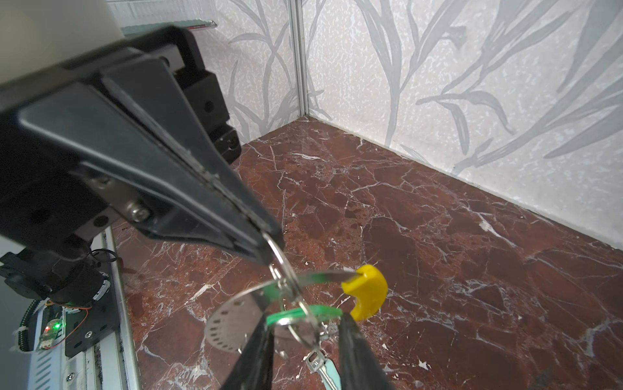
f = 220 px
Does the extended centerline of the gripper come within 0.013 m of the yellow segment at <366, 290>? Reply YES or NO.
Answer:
NO
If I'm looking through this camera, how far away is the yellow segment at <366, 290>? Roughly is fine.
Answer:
Looks like 0.10 m.
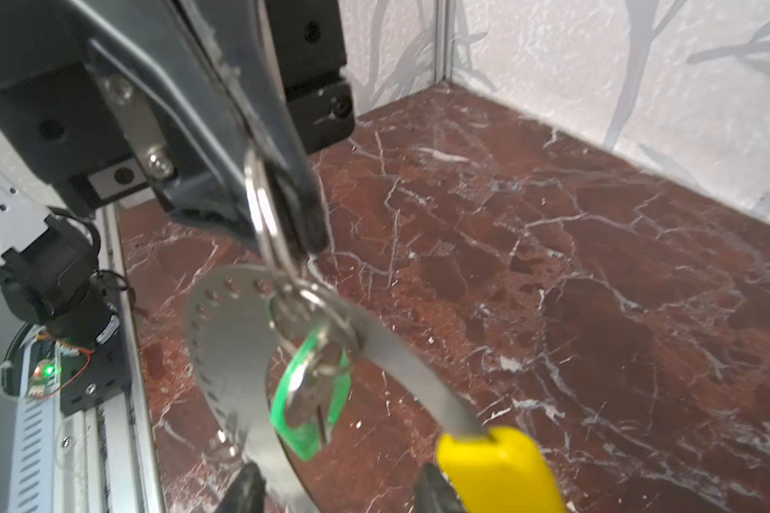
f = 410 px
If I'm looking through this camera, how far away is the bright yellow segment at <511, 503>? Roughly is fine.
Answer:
Looks like 0.08 m.
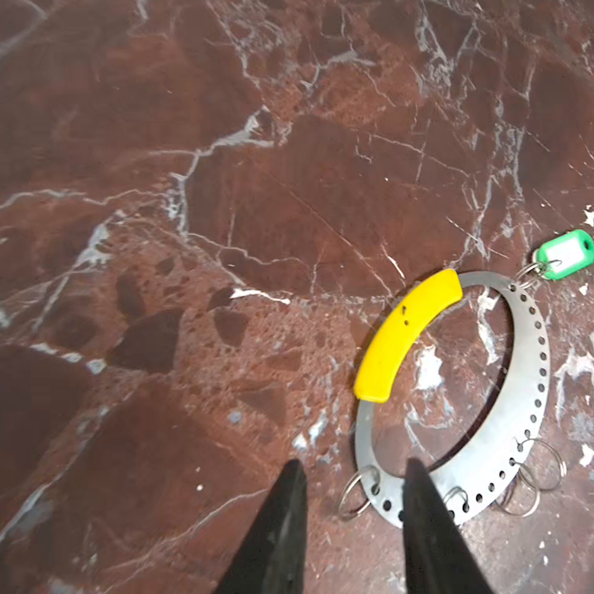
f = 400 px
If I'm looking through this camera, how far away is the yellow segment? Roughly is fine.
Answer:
Looks like 0.20 m.
